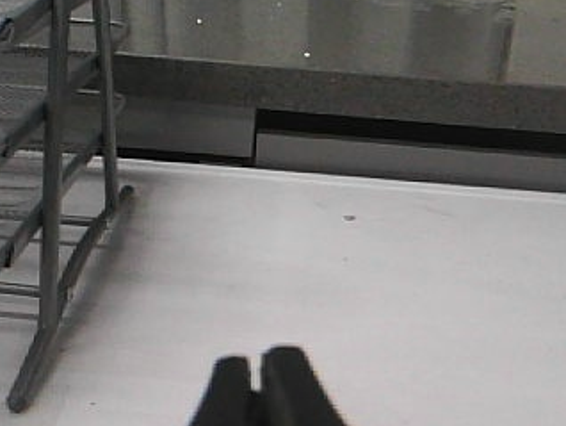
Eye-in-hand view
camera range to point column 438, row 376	50 centimeters
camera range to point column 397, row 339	53 centimeters
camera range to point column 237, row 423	9 centimeters
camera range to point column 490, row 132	76 centimeters
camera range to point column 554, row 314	57 centimeters
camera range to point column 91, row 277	57 centimeters
